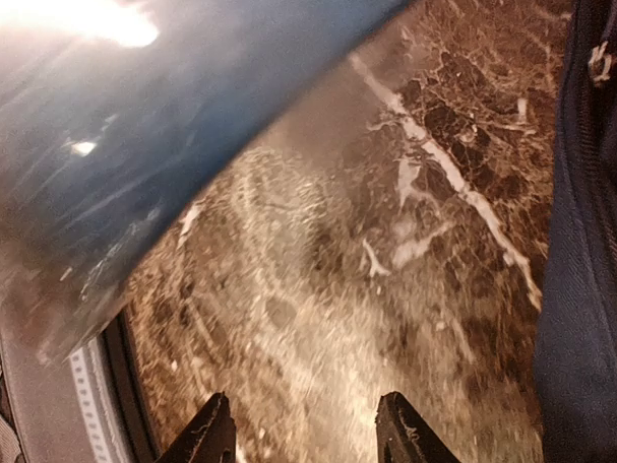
I'd like to know which is nearer the camera: point (213, 281) or point (57, 457).
Point (213, 281).
Find the distance between point (313, 246) and the camera. Give it in millimeters.
152 mm.
Find the distance between point (537, 6) and the camera. Give it in millimeters.
108 mm.
Who is nearer to the camera, point (341, 366) or point (204, 375)?
Point (341, 366).
In this picture, how far from the camera is point (308, 296)? Give it in millimeters.
152 mm.
